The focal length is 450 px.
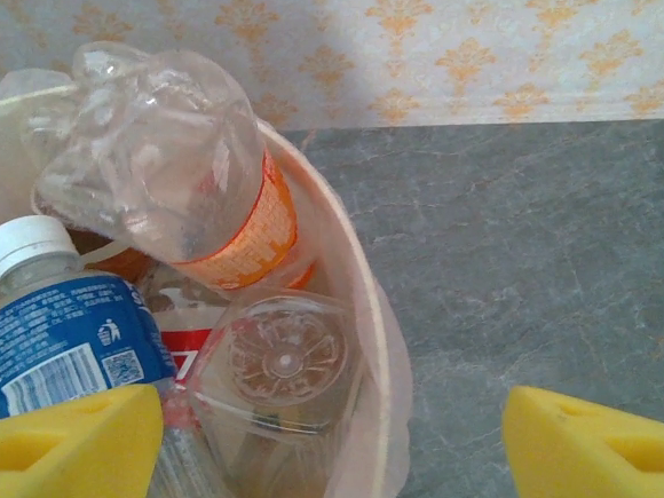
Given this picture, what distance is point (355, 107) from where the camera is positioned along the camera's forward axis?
0.517m

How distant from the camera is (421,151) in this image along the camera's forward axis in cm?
52.5

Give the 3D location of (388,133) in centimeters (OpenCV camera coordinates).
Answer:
(6.9, -14.1, 54.0)

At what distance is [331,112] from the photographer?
526 mm

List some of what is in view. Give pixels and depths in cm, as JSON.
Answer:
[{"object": "blue-labelled bottle", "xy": [52, 339], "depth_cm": 15.1}]

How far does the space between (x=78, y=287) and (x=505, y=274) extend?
0.399 meters

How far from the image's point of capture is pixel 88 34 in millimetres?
432

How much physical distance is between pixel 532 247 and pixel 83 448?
470 millimetres

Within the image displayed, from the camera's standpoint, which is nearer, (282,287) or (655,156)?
(282,287)

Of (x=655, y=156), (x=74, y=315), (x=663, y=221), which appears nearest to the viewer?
(x=74, y=315)

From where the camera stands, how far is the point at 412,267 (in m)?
0.468

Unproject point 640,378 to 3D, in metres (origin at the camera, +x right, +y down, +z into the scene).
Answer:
(0.280, 0.117, 0.406)

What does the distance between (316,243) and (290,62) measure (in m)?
0.336

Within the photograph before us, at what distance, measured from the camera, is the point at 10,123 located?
0.206 m

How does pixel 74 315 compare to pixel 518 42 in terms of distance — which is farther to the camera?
pixel 518 42

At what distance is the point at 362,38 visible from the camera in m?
0.430

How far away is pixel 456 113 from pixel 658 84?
211 mm

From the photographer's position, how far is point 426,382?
0.421m
